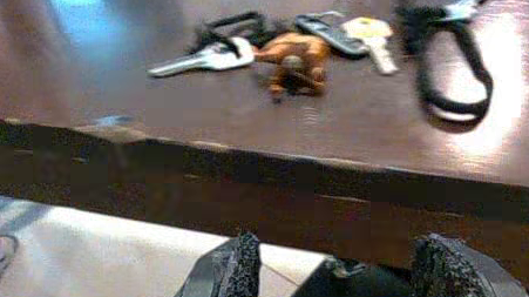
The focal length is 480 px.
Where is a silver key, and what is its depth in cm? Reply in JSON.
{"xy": [216, 58], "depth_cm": 22.6}
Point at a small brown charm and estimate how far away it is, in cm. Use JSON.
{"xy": [299, 55], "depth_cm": 20.5}
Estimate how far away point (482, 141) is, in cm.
17.1
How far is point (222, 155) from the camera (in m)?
0.183
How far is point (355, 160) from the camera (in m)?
0.168
